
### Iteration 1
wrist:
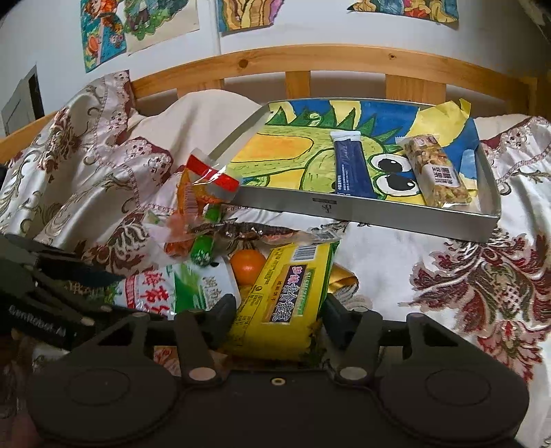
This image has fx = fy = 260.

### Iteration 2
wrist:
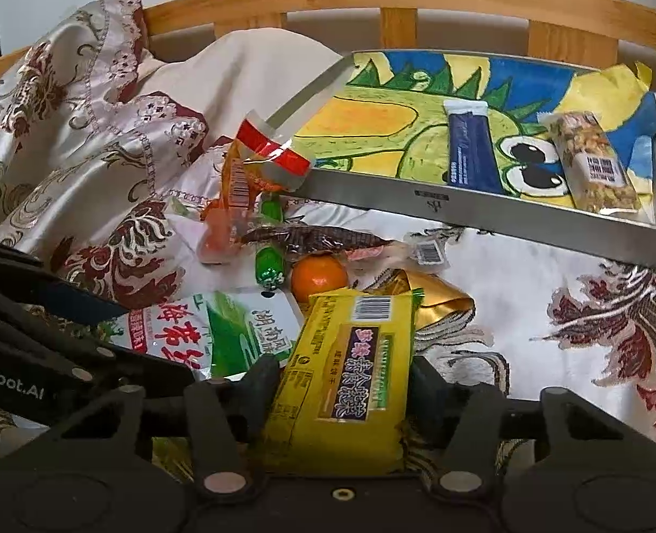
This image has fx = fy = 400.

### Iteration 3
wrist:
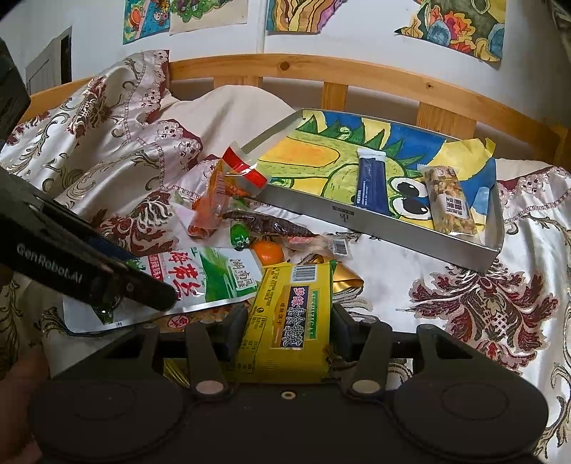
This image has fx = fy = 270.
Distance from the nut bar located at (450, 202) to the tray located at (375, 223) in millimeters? 93 mm
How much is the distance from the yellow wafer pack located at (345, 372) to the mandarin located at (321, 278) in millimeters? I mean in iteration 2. 101 mm
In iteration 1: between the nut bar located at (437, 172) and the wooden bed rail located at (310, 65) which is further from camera the wooden bed rail
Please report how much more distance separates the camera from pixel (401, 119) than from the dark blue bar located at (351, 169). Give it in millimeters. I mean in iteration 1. 60 mm
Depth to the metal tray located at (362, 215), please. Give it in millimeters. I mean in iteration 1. 230 mm
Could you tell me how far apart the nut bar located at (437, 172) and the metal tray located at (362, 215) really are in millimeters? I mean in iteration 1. 93 mm
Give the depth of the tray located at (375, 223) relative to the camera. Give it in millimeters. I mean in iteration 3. 256 mm
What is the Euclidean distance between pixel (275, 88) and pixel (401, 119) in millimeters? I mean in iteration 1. 251 mm
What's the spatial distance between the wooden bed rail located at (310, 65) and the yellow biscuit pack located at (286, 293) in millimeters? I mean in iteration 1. 434 mm
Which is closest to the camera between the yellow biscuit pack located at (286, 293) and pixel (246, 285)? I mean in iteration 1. the yellow biscuit pack located at (286, 293)
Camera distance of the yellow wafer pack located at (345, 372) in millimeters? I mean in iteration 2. 132 mm
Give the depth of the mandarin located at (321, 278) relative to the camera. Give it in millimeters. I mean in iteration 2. 228 mm
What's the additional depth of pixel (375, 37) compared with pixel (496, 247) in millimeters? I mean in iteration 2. 227 mm
